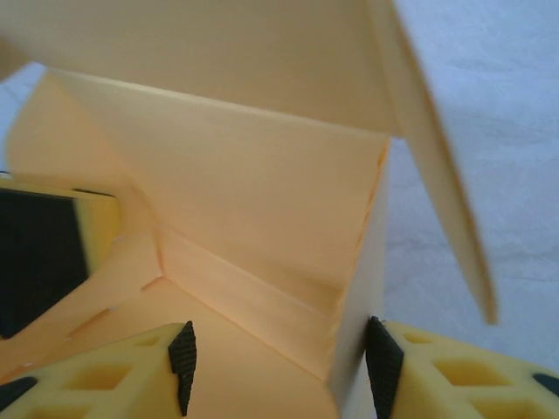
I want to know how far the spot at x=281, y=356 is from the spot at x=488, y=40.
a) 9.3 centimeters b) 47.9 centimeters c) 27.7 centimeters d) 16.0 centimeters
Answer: c) 27.7 centimeters
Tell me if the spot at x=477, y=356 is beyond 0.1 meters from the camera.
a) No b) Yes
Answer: a) No
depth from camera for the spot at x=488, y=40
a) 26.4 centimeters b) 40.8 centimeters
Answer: a) 26.4 centimeters
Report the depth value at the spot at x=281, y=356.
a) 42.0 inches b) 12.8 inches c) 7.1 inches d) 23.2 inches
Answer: c) 7.1 inches
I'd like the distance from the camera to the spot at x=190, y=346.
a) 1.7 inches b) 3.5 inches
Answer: b) 3.5 inches
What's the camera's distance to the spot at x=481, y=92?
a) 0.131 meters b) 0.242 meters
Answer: b) 0.242 meters
